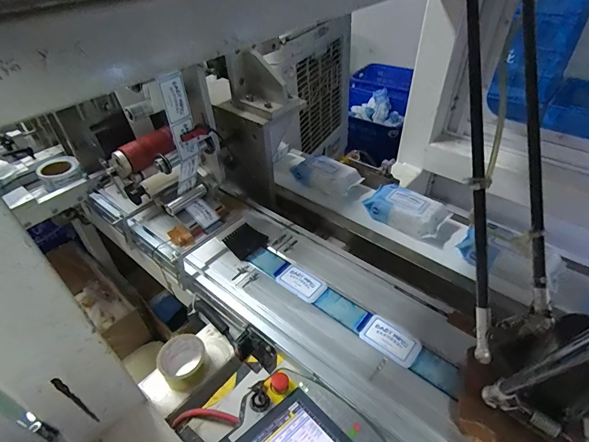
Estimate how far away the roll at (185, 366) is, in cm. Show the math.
Endpoints: (182, 333), (182, 391)
Actual span ≈ 11.0 cm
Apparent span = 391 - 333 = 58 px
Focal length ≈ 350 px
Depth = focal length * actual span / apparent span = 350 * 11.0 / 58 = 66.4 cm
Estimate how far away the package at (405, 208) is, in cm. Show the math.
Endpoints: (363, 200), (437, 233)
Actual span ≈ 20.3 cm
Apparent span = sqrt((437 - 363)^2 + (233 - 200)^2) = 81 px
Depth = focal length * actual span / apparent span = 350 * 20.3 / 81 = 87.7 cm
